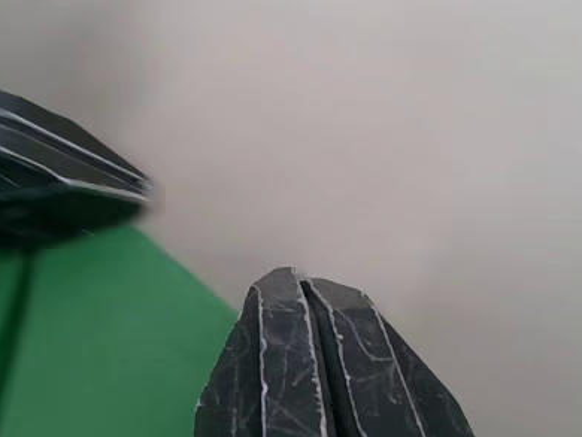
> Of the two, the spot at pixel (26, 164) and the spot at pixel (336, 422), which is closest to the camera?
spot at pixel (336, 422)
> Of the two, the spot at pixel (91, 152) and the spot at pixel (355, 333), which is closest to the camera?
spot at pixel (355, 333)
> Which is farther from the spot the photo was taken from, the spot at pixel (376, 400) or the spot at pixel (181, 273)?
spot at pixel (181, 273)
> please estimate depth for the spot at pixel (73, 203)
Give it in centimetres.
10.7
